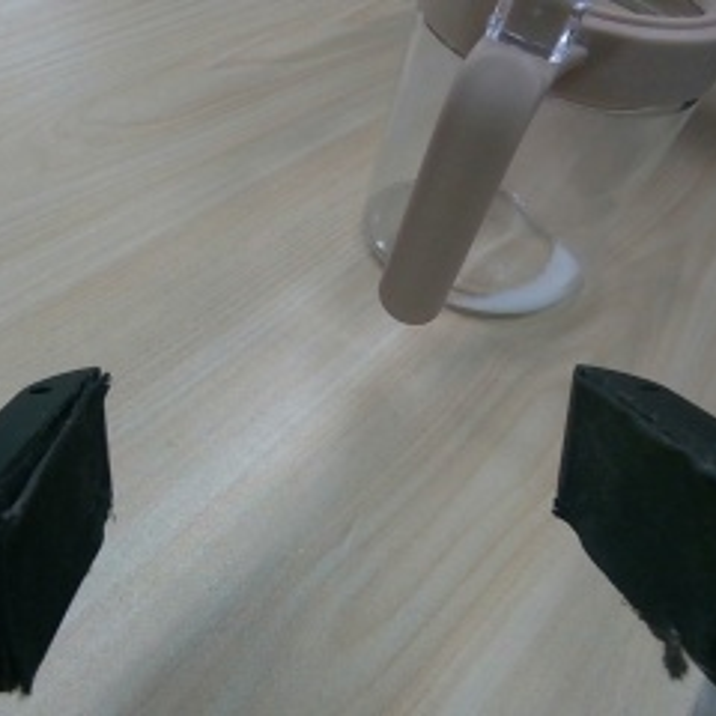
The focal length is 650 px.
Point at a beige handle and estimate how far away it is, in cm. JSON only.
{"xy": [502, 82], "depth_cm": 12.9}
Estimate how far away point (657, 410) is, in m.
0.084
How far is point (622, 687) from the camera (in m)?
0.143
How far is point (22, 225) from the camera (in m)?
0.211
